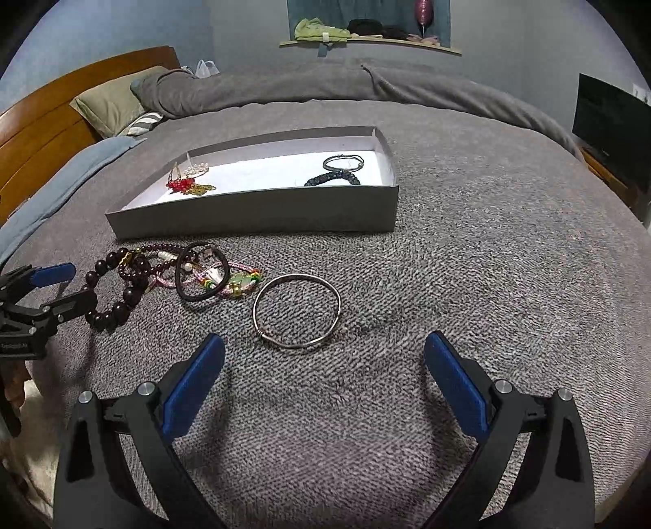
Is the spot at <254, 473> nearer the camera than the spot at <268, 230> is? yes
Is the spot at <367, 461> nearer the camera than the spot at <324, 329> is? yes
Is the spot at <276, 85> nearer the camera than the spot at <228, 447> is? no
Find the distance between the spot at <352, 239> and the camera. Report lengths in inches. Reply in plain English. In camera coordinates, the spot at <352, 239> has a depth of 6.7in.
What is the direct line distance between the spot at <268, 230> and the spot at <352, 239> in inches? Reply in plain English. The straight-line distance between the spot at <268, 230> and the spot at <352, 239> is 2.5in.
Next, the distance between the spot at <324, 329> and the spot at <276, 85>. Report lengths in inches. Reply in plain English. The 3D distance between the spot at <324, 329> and the spot at <276, 85> comes to 34.2in.
